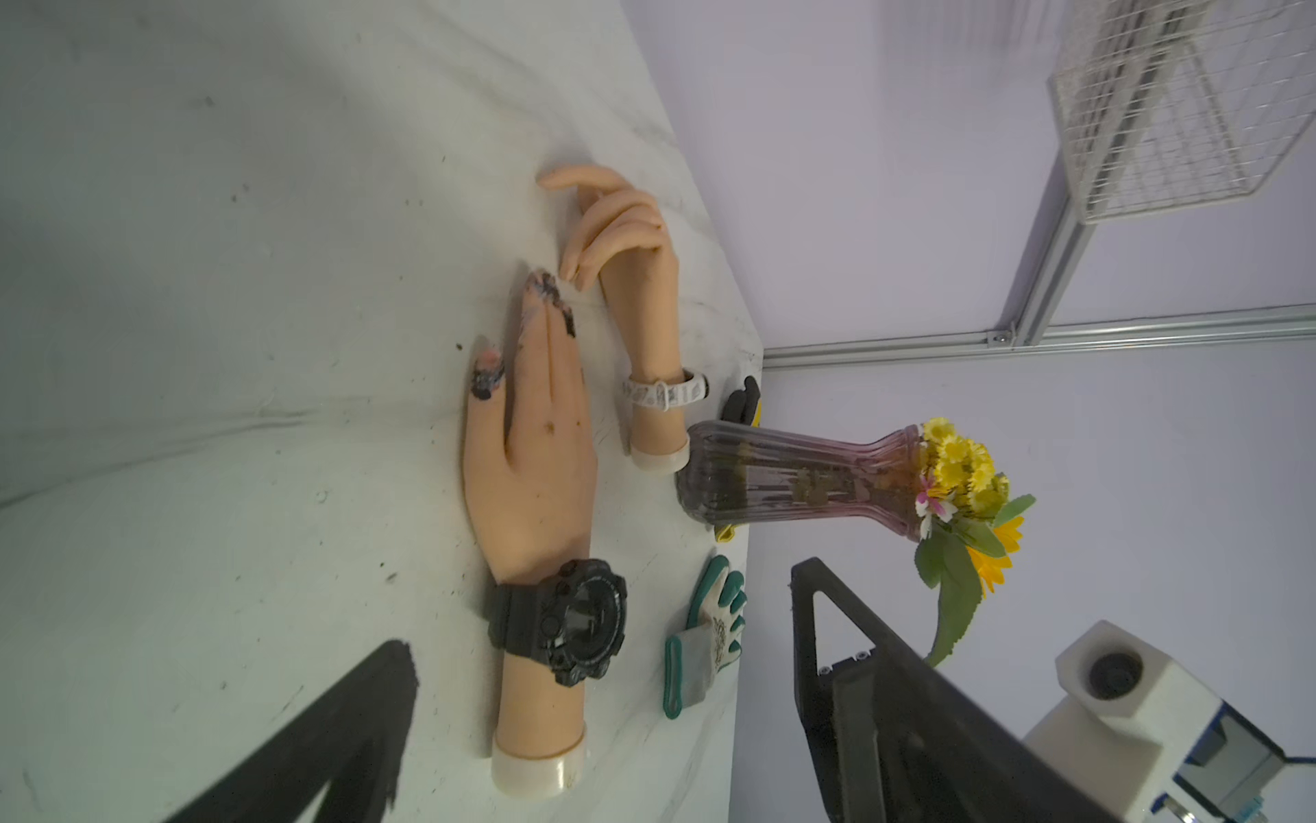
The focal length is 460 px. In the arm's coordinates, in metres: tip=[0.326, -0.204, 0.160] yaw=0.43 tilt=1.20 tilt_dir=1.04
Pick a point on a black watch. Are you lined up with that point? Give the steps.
Black watch: at (559, 621)
Going straight down, the gripper lands at: (265, 584)
Error right in the picture ~ 0.092 m
Error up in the picture ~ -0.031 m
Picture right, in the arm's axes = (cos(yaw), sin(yaw)) = (cos(0.43), sin(0.43)) = (0.909, 0.417)
Picture up, in the arm's axes = (-sin(yaw), cos(yaw)) = (-0.417, 0.909)
Move = error right * picture right + error up * picture up = 0.092 * (0.909, 0.417) + (-0.031) * (-0.417, 0.909) = (0.097, 0.010) m
Target = tip + move = (0.326, -0.204) + (0.097, 0.010) = (0.423, -0.194) m
Length of the move = sqrt(0.097**2 + 0.010**2) = 0.098 m
Lined up (within 0.02 m)? 0.098 >= 0.02, so no
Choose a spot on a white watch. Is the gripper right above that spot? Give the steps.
White watch: at (651, 396)
Going straight down, the gripper lands at: (265, 584)
Error right in the picture ~ 0.208 m
Error up in the picture ~ 0.079 m
Picture right, in the arm's axes = (cos(yaw), sin(yaw)) = (cos(0.43), sin(0.43)) = (0.909, 0.417)
Picture up, in the arm's axes = (-sin(yaw), cos(yaw)) = (-0.417, 0.909)
Move = error right * picture right + error up * picture up = 0.208 * (0.909, 0.417) + 0.079 * (-0.417, 0.909) = (0.156, 0.159) m
Target = tip + move = (0.326, -0.204) + (0.156, 0.159) = (0.482, -0.045) m
Length of the move = sqrt(0.156**2 + 0.159**2) = 0.223 m
Lined up (within 0.02 m)? 0.223 >= 0.02, so no
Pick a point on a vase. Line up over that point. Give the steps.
Vase: at (756, 475)
Going straight down, the gripper lands at: (265, 584)
Error right in the picture ~ 0.375 m
Error up in the picture ~ 0.019 m
Picture right, in the arm's axes = (cos(yaw), sin(yaw)) = (cos(0.43), sin(0.43)) = (0.909, 0.417)
Picture up, in the arm's axes = (-sin(yaw), cos(yaw)) = (-0.417, 0.909)
Move = error right * picture right + error up * picture up = 0.375 * (0.909, 0.417) + 0.019 * (-0.417, 0.909) = (0.333, 0.174) m
Target = tip + move = (0.326, -0.204) + (0.333, 0.174) = (0.659, -0.030) m
Length of the move = sqrt(0.333**2 + 0.174**2) = 0.376 m
Lined up already (within 0.02 m)? 0.376 >= 0.02, so no
